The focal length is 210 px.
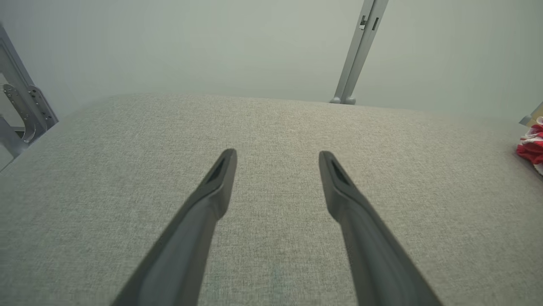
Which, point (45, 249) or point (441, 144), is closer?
point (45, 249)

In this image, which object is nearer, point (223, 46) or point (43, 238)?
point (43, 238)

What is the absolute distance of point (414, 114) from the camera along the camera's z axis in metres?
0.418

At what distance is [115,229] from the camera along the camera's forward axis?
0.569ft

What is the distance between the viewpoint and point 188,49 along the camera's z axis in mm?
524

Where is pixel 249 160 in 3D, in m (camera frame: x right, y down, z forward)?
(-0.027, 0.016, 0.251)

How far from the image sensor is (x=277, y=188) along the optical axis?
225 mm

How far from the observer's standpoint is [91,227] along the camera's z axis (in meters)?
0.173

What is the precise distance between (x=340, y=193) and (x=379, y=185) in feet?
0.621

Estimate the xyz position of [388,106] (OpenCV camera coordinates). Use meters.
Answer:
(0.447, -0.155, 0.793)

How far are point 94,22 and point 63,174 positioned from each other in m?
0.418

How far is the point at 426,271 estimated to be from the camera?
0.586 feet

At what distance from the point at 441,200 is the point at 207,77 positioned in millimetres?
574

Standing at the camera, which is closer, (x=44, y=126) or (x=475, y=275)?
(x=475, y=275)

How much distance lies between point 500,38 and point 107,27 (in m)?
1.160

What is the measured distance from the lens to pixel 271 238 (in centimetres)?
18.4

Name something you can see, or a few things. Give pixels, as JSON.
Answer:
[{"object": "garment", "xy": [530, 147]}]

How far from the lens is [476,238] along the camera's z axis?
20.7cm
